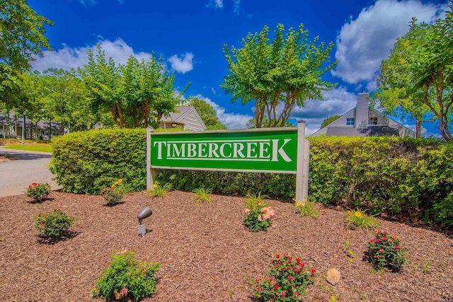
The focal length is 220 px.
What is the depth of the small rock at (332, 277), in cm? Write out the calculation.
Opposite edges: (333, 268), (333, 285)
Real size ≈ 17.8 cm
Size in the image = 285 - 268 = 17 px
Depth = focal length · real size / size in the image = 220 · 17.8 / 17 = 230.4 cm
